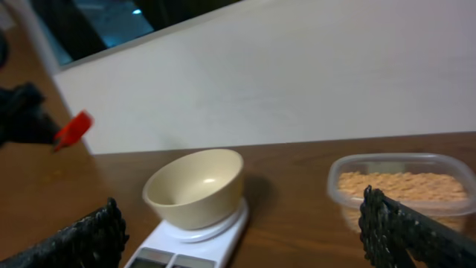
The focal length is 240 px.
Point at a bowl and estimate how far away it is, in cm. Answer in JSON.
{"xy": [192, 192], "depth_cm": 46.0}
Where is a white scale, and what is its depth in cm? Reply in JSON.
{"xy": [175, 248], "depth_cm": 36.7}
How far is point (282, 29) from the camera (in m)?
0.552
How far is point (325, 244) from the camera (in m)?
0.329
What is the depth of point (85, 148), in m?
1.020
